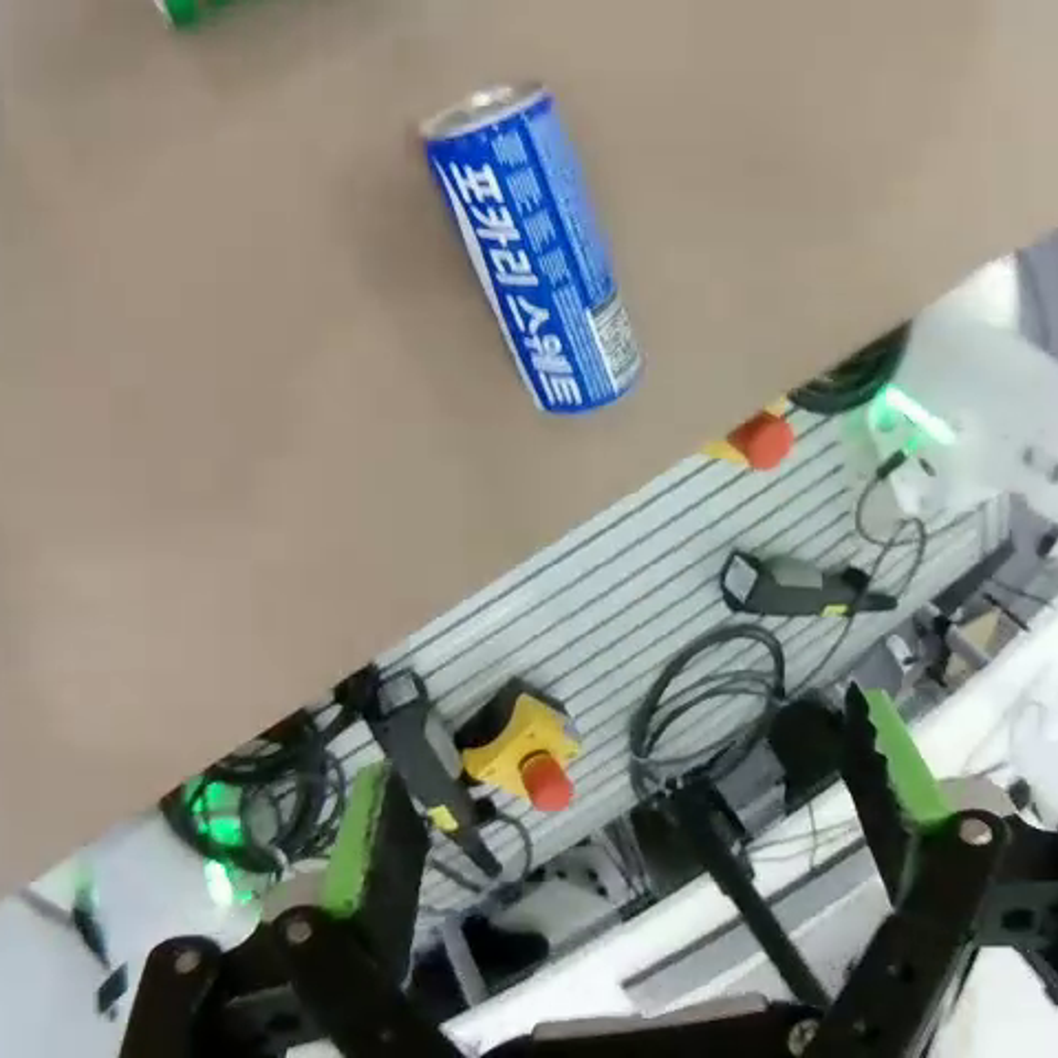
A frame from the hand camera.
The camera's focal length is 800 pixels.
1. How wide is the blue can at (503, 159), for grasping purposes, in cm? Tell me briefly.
4.9 cm, roughly.
